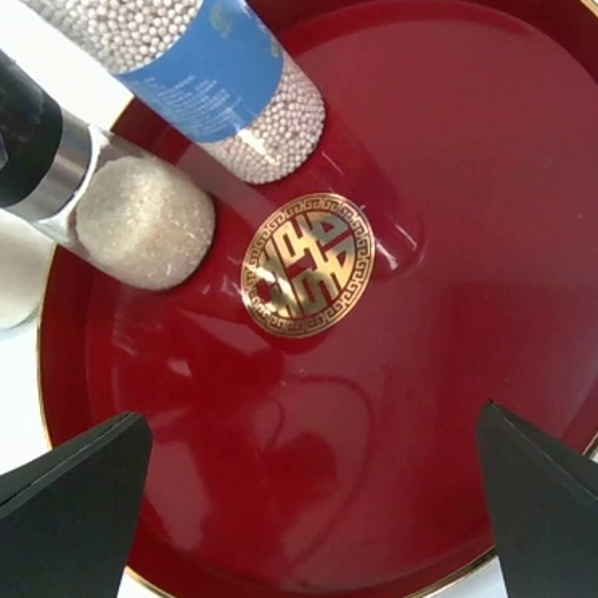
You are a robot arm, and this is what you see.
<question>What does the gold emblem @ (309, 259) measure across?</question>
<answer>6.9 cm</answer>
<question>Depth to the gold emblem @ (309, 259), please.</question>
<answer>28.8 cm</answer>
